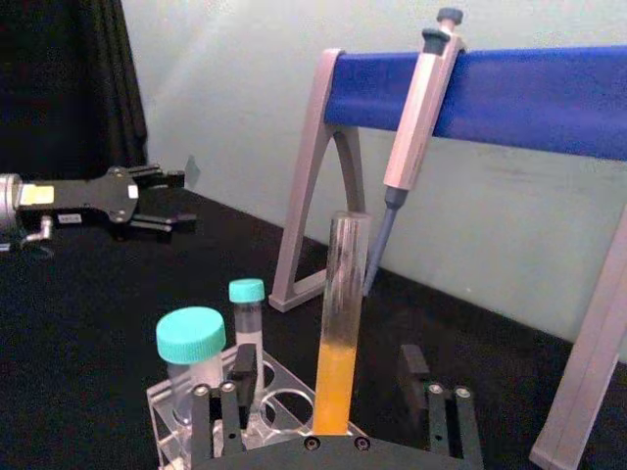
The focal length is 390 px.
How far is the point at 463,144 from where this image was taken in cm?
42.2

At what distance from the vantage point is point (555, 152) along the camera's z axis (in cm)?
25.4

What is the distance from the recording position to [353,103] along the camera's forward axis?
36.5 cm

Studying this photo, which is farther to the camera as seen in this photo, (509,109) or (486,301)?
(486,301)

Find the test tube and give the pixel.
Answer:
(338, 332)

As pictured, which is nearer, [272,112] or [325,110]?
[325,110]

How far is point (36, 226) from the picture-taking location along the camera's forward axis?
345 mm

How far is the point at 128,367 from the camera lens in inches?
13.36

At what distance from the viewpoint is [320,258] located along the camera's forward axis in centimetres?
56.3

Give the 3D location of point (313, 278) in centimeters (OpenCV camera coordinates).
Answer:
(0.2, 5.3, 48.0)

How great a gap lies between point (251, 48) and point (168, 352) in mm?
562

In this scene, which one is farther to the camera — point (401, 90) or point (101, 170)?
point (101, 170)

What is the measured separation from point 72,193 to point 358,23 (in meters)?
0.377

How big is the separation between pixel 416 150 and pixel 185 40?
24.86 inches

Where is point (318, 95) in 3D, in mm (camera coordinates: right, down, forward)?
(8, -141, 386)

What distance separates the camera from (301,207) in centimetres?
40.5

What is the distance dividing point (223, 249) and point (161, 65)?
499mm

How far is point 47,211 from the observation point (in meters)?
0.338
